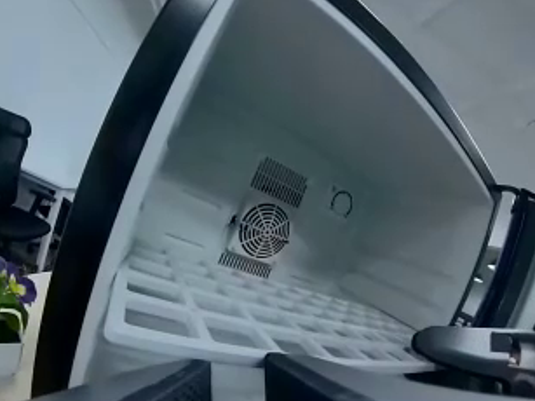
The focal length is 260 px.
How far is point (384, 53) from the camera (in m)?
0.151
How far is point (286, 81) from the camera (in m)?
0.226
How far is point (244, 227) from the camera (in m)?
0.368
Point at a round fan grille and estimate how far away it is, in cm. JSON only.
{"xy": [264, 227], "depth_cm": 37.8}
